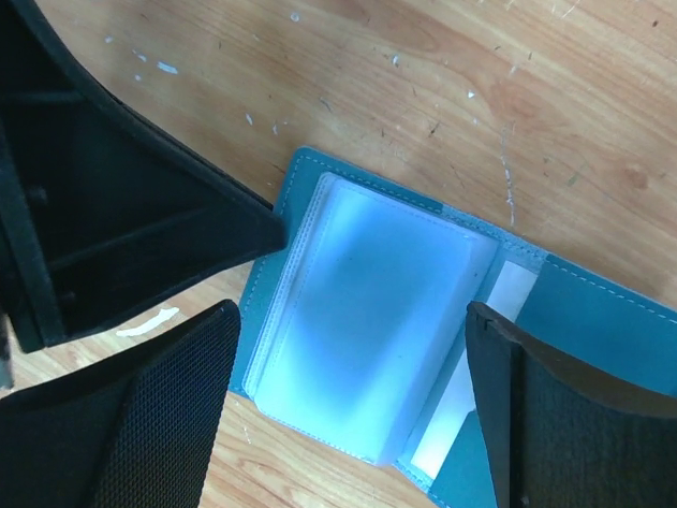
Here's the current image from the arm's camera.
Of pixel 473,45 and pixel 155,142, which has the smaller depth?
pixel 155,142
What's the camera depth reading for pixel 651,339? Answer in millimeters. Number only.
150
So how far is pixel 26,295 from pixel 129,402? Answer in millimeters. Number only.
51
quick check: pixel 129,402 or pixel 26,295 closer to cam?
pixel 129,402
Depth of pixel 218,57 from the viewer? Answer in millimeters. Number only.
177
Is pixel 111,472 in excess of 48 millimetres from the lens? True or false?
true
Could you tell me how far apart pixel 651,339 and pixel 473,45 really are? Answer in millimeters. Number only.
118
